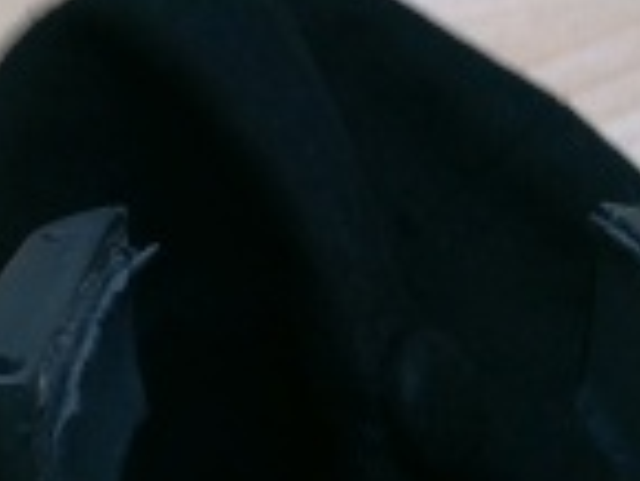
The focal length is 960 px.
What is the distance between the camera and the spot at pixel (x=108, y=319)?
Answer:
3.5 inches
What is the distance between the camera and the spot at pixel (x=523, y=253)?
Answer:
7.4 inches
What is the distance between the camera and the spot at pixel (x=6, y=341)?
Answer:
2.9 inches
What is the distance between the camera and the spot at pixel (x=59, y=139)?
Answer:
6.3 inches
